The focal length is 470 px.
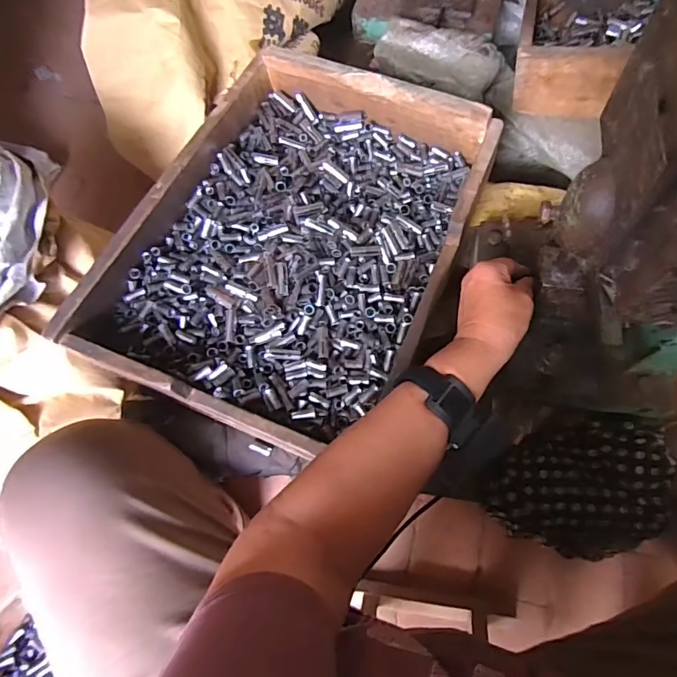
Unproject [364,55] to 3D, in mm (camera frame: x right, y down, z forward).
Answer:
(42, -443, 703)

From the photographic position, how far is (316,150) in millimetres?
633

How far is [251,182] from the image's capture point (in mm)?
606

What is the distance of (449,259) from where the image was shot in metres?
0.535

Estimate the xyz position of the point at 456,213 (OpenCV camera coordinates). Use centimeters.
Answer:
(13.5, -14.3, 51.7)

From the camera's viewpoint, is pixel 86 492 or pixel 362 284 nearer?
pixel 86 492

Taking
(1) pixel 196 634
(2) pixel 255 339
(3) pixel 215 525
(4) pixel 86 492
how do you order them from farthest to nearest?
(2) pixel 255 339, (3) pixel 215 525, (4) pixel 86 492, (1) pixel 196 634

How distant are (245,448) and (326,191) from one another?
0.329m

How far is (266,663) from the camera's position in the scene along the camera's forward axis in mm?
270

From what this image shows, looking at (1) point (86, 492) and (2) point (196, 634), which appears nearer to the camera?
(2) point (196, 634)

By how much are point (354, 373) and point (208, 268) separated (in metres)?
0.217

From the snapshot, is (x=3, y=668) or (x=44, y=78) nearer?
(x=3, y=668)

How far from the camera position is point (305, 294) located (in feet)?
1.821

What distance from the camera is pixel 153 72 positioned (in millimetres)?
785

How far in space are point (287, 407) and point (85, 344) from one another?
0.690ft

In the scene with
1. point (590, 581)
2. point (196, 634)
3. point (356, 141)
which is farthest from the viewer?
point (590, 581)

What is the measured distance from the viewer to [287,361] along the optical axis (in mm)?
551

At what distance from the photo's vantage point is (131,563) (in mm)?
430

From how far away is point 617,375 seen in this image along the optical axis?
0.469 meters

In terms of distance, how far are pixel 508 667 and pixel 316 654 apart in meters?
0.163

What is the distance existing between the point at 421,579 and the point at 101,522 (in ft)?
1.812

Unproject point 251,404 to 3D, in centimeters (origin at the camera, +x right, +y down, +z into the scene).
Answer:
(-8.7, 6.5, 50.9)

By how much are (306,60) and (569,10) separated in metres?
0.437
